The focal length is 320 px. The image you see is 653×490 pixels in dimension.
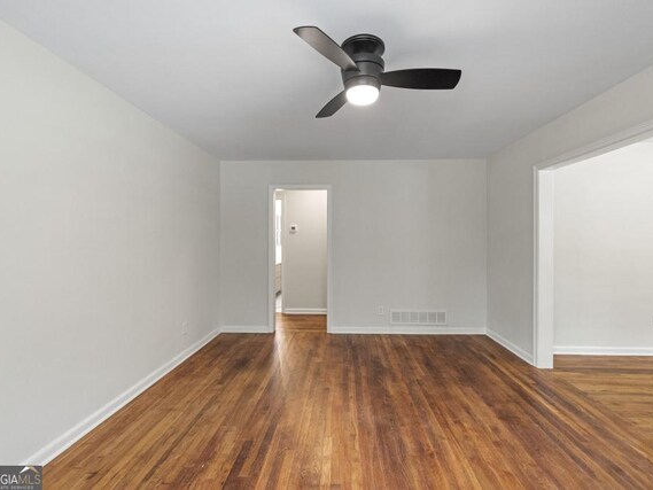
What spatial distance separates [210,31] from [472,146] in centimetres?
316

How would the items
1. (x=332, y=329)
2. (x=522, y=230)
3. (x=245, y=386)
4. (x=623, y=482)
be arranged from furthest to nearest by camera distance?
(x=332, y=329)
(x=522, y=230)
(x=245, y=386)
(x=623, y=482)

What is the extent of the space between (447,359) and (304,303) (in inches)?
117

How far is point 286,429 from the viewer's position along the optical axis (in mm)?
2213

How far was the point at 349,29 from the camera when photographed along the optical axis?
165 cm

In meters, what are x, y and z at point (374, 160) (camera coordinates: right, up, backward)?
(0.68, 1.19, -4.46)

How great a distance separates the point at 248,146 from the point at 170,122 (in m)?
0.94

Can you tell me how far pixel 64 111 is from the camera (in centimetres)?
206

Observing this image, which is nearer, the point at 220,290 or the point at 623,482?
the point at 623,482

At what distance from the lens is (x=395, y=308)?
14.7 feet

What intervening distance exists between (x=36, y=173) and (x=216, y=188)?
103 inches

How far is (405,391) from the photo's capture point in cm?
274

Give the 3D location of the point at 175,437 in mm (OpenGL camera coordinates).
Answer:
(-1000, -1278, -2149)

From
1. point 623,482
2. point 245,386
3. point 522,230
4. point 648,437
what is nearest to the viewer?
point 623,482

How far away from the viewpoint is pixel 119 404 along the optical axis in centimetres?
253

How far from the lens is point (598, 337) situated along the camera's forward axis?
11.6 ft

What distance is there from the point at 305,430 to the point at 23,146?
2.39 meters

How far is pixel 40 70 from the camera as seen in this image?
1897 millimetres

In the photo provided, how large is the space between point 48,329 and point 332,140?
9.51 ft

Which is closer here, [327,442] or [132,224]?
[327,442]

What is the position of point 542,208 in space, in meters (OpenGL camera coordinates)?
(2.19, 0.37, -3.16)

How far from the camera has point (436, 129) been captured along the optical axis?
3186mm

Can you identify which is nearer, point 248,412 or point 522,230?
point 248,412
